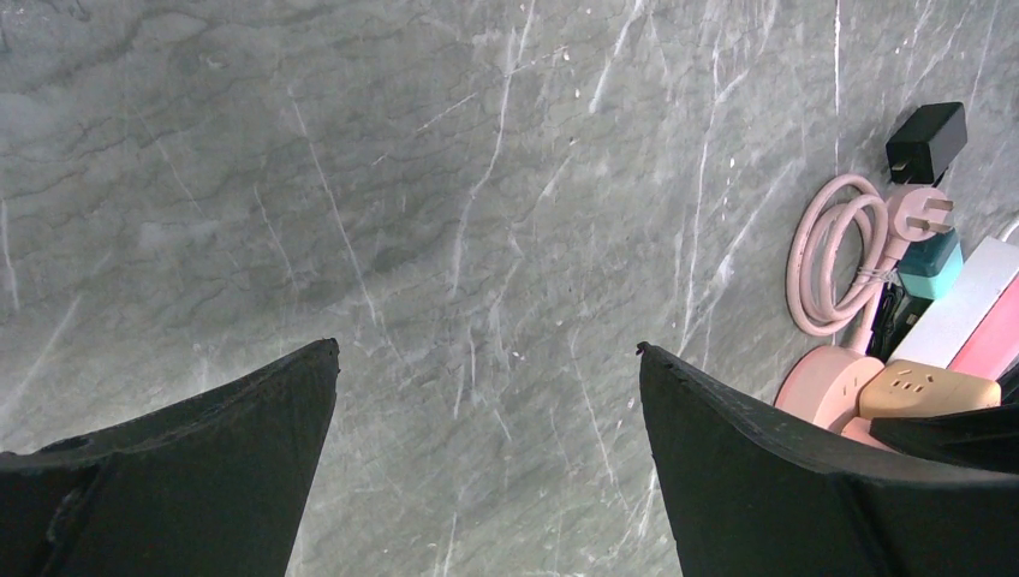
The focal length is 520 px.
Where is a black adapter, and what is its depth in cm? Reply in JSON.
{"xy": [924, 144], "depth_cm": 34.1}
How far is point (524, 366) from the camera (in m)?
0.245
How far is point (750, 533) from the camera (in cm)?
8.2
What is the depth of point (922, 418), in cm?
30.2
